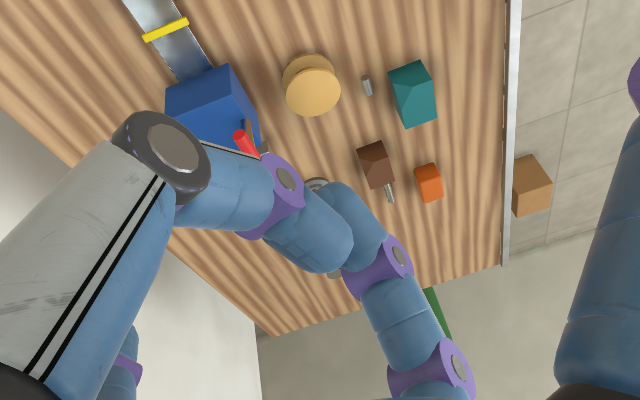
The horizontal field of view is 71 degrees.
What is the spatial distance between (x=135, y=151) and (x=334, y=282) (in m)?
1.26

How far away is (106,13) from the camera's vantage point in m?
0.61

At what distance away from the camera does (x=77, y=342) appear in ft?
0.19

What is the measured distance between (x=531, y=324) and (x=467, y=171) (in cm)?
229.2

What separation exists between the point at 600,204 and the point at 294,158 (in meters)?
2.73

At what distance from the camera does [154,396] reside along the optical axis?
1297 millimetres

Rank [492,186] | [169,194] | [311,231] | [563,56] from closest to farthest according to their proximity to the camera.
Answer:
[169,194], [311,231], [492,186], [563,56]

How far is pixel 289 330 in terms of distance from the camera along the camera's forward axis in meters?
1.52

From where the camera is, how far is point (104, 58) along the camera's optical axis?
66.0 centimetres

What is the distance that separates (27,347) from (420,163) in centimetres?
96.9

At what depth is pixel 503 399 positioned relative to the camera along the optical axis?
2.70 m

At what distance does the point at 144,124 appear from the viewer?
0.307 ft

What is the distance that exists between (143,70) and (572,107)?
2076 mm

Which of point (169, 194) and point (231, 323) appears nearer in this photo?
point (169, 194)

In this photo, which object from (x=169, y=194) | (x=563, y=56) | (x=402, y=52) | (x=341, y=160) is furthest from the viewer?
(x=563, y=56)

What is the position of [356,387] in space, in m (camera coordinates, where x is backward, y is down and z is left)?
(-2.998, 1.263, -0.246)

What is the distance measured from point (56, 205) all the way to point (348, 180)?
914mm

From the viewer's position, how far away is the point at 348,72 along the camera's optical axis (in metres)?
0.76

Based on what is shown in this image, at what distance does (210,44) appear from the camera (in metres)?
0.68

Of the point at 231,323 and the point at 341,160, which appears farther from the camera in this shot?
the point at 231,323

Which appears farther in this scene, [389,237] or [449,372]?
[389,237]

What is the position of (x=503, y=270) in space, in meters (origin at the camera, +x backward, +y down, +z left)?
(-3.144, 0.498, -1.296)

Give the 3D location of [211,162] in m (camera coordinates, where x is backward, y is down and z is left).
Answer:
(-0.105, -0.009, 0.026)
